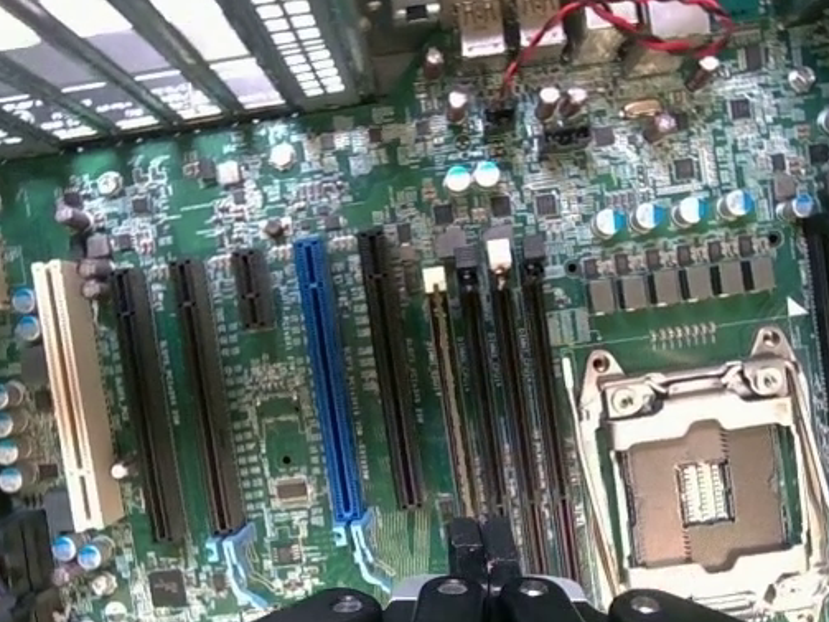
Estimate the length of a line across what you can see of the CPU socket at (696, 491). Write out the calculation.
Real size ≈ 7.7 cm
Endpoints: (588, 506), (824, 475)
Apparent size = √((824 − 588)² + (506 − 475)²) = 238 px
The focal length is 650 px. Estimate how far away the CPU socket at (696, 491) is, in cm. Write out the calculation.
Distance = focal length × real size / apparent size = 650 × 7.7 / 238 = 21.0 cm
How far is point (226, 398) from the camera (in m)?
0.21
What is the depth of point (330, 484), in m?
0.21
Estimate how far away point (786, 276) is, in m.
0.21
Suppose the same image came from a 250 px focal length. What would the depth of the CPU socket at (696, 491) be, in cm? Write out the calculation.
Distance = focal length × real size / apparent size = 250 × 7.7 / 238 = 8.1 cm
